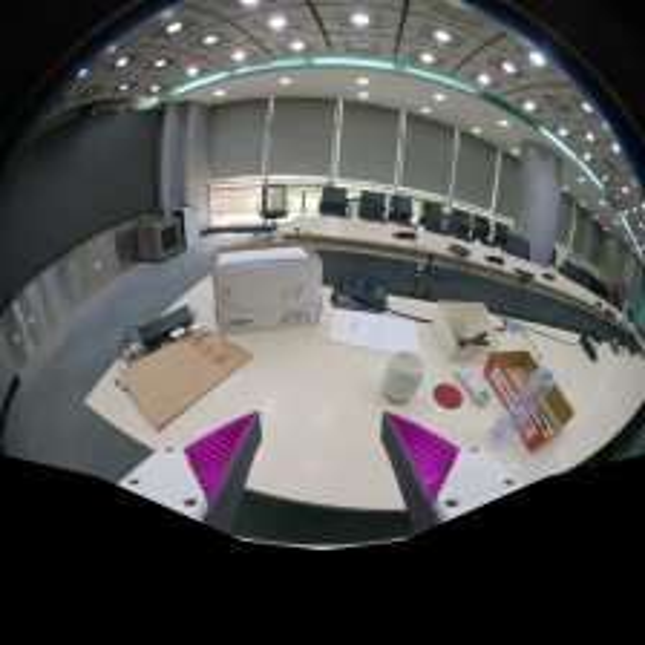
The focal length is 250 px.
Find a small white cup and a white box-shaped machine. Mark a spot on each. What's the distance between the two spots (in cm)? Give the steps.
Small white cup: pixel (404, 378), depth ~ 52.5 cm
White box-shaped machine: pixel (266, 286), depth ~ 69.0 cm
Offset in the image plane ~ 40.6 cm
Depth offset = 69.0 - 52.5 = 16.5 cm
Distance = sqrt(offset in the image plane**2 + depth offset**2) = sqrt(40.6**2 + 16.5**2) = 43.8 cm
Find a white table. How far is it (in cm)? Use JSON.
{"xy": [303, 390], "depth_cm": 58.9}
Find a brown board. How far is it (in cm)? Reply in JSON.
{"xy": [185, 375], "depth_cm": 57.4}
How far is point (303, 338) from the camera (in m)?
0.760
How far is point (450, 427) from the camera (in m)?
0.506
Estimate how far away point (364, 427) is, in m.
0.509
